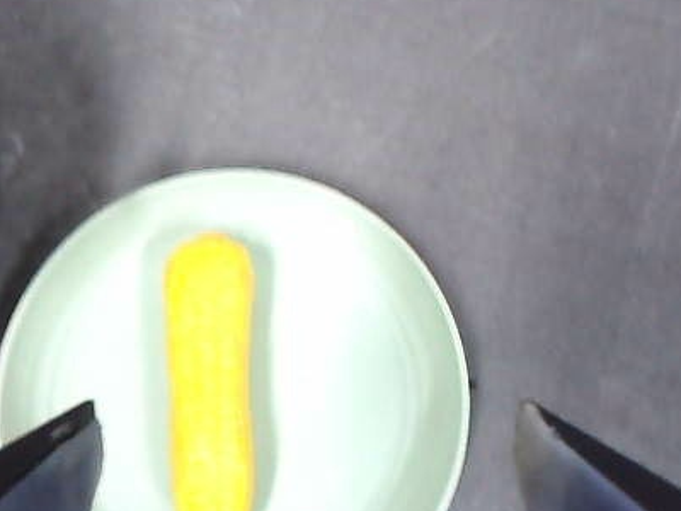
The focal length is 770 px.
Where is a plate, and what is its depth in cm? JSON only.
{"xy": [356, 375], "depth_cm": 35.1}
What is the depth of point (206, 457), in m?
0.31
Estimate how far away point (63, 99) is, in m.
0.39
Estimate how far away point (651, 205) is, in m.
0.39
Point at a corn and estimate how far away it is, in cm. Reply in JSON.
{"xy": [208, 273], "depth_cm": 32.6}
